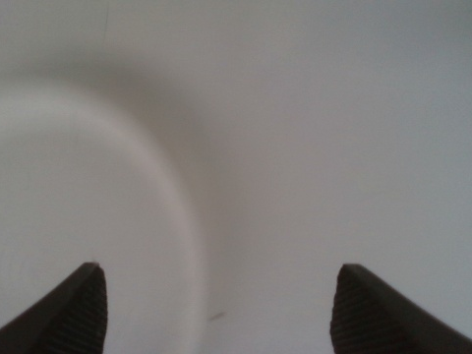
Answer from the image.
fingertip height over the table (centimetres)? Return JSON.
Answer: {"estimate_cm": 10.0}
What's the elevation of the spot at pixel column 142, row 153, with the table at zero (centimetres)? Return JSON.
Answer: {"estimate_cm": 0.0}
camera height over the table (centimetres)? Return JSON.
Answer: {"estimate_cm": 21.6}
